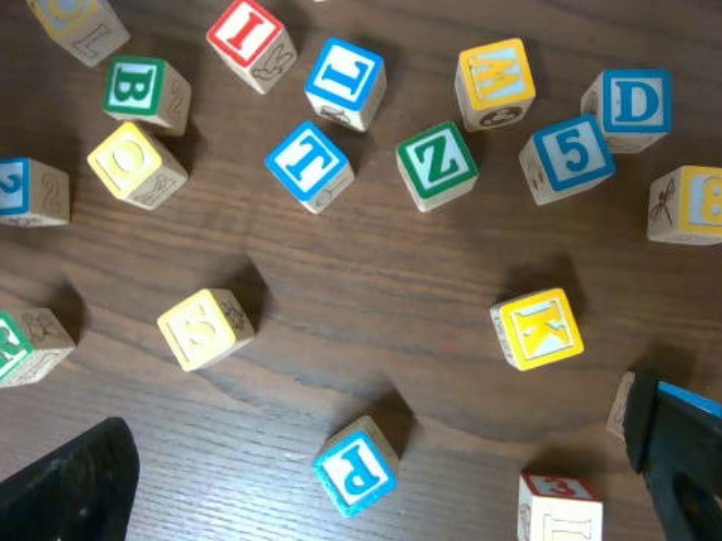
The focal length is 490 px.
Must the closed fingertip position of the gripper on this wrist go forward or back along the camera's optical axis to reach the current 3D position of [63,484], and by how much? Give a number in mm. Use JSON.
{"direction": "back", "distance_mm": 20}

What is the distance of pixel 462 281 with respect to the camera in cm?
25.0

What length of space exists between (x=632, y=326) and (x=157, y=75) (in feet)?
0.881

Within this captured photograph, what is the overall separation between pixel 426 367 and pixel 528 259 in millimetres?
76

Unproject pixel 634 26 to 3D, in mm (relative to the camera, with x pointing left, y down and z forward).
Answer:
(-144, -128, 251)

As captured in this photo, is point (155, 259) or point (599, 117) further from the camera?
point (155, 259)

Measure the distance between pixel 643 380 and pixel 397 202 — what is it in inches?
5.91

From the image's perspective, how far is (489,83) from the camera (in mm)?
225

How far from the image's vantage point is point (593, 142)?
0.218 metres

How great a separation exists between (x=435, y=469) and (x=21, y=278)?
0.818ft

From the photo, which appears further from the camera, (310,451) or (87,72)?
(87,72)

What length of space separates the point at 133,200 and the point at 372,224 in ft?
0.403

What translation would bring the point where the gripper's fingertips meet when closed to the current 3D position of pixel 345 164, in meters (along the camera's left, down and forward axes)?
(0.009, -0.084, 0.135)

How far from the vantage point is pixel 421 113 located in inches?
10.19

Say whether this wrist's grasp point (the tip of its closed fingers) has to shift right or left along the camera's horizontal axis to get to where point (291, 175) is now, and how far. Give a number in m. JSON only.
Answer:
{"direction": "left", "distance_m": 0.034}

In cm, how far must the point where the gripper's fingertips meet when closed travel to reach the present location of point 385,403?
15.9

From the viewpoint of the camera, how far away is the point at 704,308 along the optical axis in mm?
237

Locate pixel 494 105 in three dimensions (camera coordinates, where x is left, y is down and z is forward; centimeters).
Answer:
(-6.2, -7.6, 22.5)

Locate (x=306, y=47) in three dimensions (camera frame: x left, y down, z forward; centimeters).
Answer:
(3.0, -12.3, 26.8)

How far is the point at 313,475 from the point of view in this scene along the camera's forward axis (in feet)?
0.822

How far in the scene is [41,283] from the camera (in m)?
0.274

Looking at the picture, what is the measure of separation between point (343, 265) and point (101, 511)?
0.181 m

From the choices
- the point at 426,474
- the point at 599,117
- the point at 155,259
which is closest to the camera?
the point at 599,117

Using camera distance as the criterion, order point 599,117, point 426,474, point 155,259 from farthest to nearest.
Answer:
point 155,259, point 426,474, point 599,117

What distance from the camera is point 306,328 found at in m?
0.257

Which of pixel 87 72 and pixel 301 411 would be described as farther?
pixel 87 72

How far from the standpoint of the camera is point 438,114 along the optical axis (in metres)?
0.258
